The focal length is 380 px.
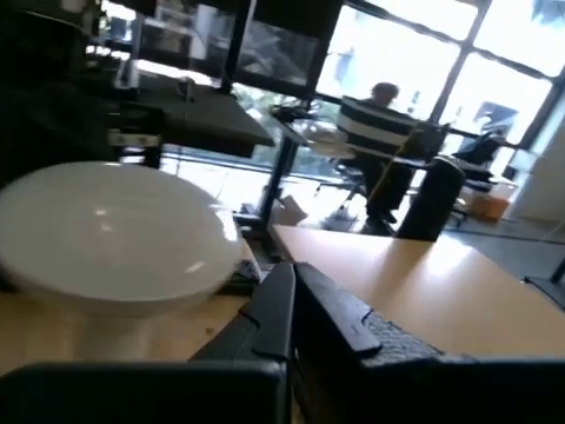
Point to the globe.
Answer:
[111,242]

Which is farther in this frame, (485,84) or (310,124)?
(485,84)

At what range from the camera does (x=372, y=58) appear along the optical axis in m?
3.457

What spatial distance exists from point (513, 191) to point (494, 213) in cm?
31.2

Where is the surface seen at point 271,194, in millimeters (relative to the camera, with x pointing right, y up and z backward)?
(-78, 112, -2509)

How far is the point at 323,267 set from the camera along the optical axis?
2.743 feet

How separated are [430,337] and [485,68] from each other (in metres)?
3.814

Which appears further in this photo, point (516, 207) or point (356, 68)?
point (516, 207)

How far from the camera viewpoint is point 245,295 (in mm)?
641

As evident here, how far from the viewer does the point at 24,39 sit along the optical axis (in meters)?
0.227

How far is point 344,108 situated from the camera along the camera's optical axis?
6.962 ft

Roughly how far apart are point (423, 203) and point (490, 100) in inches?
129.77

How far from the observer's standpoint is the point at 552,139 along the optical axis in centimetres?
398.4

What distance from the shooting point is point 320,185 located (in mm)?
3456

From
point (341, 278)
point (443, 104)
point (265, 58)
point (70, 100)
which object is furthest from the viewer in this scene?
point (443, 104)

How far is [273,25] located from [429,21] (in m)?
1.429

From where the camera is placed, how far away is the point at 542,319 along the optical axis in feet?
3.019

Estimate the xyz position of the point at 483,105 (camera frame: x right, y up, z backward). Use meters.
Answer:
(1.993, 1.063, -3.912)
